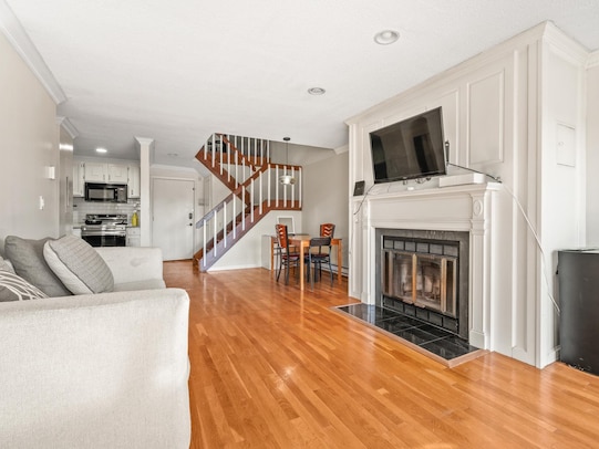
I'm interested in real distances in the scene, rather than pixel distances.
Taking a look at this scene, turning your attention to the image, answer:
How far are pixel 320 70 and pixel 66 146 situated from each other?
12.7ft

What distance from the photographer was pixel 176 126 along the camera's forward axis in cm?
450

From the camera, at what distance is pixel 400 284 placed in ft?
11.1

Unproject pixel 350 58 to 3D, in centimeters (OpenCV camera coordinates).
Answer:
(42, -134, 254)

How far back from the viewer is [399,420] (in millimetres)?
1598

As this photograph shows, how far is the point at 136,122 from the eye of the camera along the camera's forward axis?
4.33 meters

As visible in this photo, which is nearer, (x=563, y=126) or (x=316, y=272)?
(x=563, y=126)

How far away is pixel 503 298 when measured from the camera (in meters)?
2.34

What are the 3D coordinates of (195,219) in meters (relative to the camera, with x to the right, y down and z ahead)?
(-2.61, -0.13, 8.25)

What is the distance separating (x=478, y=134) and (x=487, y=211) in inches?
26.2

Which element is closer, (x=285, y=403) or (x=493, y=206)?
(x=285, y=403)

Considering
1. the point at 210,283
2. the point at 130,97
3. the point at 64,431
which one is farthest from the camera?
the point at 210,283

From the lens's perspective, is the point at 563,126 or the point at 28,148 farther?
the point at 28,148

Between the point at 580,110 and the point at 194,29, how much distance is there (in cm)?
296

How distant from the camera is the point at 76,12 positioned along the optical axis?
2.11 meters

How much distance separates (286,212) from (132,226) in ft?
11.1

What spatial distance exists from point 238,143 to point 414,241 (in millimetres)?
6705

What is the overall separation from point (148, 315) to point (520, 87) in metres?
2.75

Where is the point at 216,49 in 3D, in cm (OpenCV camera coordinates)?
(-63, -134, 247)

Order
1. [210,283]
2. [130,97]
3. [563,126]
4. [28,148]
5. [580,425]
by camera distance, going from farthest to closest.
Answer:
[210,283]
[130,97]
[28,148]
[563,126]
[580,425]

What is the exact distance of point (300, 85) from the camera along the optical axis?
10.1ft

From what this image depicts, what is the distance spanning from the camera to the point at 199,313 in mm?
3544

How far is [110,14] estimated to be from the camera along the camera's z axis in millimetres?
2113
